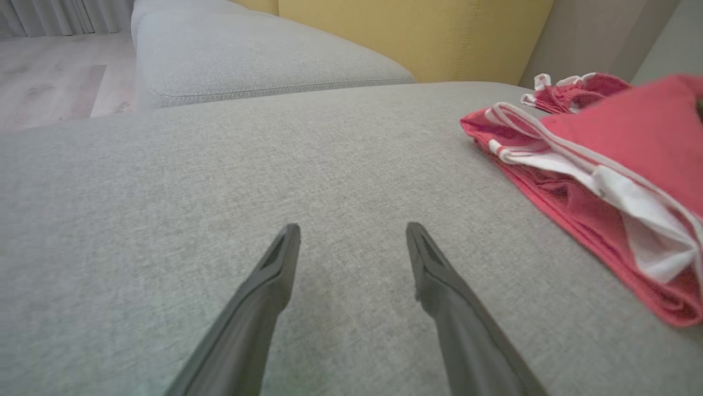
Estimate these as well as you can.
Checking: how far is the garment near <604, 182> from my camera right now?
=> 13.7 centimetres
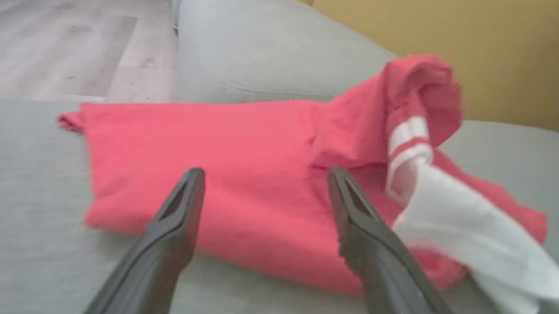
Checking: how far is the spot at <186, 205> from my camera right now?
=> 8.5 centimetres
